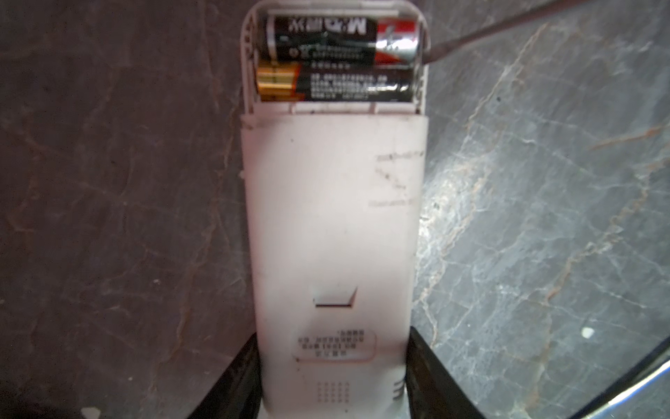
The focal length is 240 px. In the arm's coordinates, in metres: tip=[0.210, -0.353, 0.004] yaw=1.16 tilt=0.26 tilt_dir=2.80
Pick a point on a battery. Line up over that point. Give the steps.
Battery: pixel (366, 41)
Going straight down, the gripper lands at: (330, 344)
Offset right in the picture ≈ 0.011 m
Offset up in the picture ≈ 0.097 m
Picture right, in the arm's axes = (cos(yaw), sin(yaw)) = (cos(1.16), sin(1.16)) = (0.399, 0.917)
Picture up, in the arm's axes = (-sin(yaw), cos(yaw)) = (-0.917, 0.399)
Move = offset right × picture right + offset up × picture up = 0.011 × (0.399, 0.917) + 0.097 × (-0.917, 0.399) = (-0.085, 0.049) m
Goal = tip + move = (0.210, -0.353) + (-0.085, 0.049) = (0.125, -0.304) m
Distance to move = √((-0.085)² + 0.049²) = 0.098 m
Lined up before the move (within 0.02 m)? 0.098 ≥ 0.02, so no
